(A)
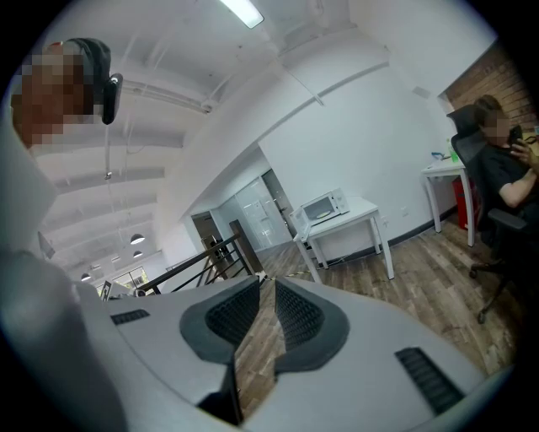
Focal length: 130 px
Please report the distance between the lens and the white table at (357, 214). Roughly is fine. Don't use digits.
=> ninety-three centimetres
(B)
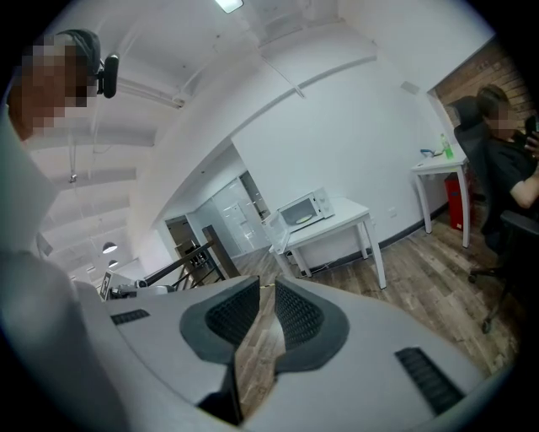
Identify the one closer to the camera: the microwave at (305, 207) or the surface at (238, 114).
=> the microwave at (305, 207)
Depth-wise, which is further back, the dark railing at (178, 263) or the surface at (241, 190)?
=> the surface at (241, 190)
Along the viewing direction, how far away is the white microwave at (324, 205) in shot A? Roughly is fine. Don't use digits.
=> one hundred twenty-five centimetres
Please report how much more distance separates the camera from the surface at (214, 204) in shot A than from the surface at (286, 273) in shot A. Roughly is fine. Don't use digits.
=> two hundred seventy-seven centimetres
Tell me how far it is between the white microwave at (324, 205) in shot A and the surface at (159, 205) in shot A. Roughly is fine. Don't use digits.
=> five hundred eighty-one centimetres
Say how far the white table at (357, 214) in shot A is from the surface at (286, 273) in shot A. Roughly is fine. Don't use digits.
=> one hundred eighty-two centimetres
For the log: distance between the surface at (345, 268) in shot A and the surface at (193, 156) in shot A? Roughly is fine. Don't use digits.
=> three hundred fifty-seven centimetres
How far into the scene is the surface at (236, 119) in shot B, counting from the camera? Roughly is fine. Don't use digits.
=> one hundred thirty-nine centimetres
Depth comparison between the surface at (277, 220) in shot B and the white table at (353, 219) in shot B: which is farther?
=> the surface at (277, 220) in shot B
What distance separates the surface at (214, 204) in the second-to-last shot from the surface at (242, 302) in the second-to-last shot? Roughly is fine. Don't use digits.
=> five hundred fifty-two centimetres
